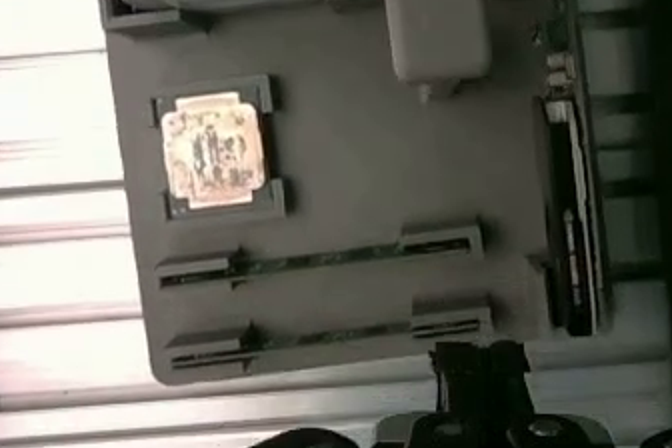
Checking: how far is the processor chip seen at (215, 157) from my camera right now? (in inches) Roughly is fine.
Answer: It's about 14 inches away.
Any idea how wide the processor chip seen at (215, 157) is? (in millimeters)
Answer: About 45 millimeters across.
